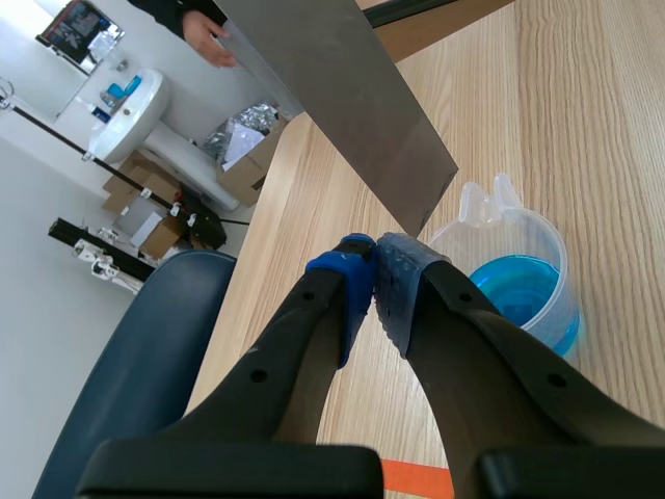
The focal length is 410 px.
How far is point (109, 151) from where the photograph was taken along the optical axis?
6.046 feet

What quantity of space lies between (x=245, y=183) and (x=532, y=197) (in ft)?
6.352

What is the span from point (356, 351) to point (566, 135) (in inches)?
10.56

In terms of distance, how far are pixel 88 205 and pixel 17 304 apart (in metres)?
0.865

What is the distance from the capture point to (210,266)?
1.924 ft

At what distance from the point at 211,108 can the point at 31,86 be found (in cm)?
94.8

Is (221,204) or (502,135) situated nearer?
(502,135)

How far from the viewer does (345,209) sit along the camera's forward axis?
1.640 feet

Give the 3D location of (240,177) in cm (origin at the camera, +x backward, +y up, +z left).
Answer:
(-213.3, 41.7, 49.9)

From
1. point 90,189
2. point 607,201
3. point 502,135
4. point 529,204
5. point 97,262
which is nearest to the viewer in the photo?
point 607,201

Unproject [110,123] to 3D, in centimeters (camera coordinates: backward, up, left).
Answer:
(-201.5, 66.7, 112.2)

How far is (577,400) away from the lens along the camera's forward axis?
66 millimetres

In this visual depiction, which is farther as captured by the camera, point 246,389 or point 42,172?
point 42,172

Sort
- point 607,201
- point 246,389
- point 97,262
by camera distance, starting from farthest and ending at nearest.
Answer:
point 97,262 → point 607,201 → point 246,389

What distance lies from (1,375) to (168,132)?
1.298 metres

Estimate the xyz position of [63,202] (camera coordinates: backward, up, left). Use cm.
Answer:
(-202.0, 27.4, 135.8)

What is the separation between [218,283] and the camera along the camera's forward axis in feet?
1.924

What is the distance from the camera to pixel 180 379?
55.5 centimetres

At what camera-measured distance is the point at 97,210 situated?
2.186 metres

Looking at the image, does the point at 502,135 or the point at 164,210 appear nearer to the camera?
the point at 502,135

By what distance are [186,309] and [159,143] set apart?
5.677 ft

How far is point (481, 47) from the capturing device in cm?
49.3

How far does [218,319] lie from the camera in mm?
548
